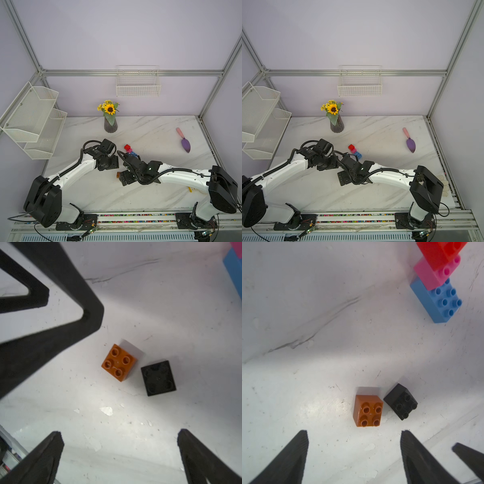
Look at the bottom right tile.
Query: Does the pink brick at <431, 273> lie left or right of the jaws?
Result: right
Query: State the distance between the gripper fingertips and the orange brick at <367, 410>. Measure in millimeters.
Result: approx. 74 mm
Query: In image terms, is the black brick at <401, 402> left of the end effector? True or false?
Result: false
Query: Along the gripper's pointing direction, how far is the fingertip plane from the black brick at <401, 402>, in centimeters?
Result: approx. 7.4 cm
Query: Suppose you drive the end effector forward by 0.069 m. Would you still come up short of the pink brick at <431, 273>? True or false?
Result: true
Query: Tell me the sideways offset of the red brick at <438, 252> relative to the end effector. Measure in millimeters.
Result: right by 73 mm
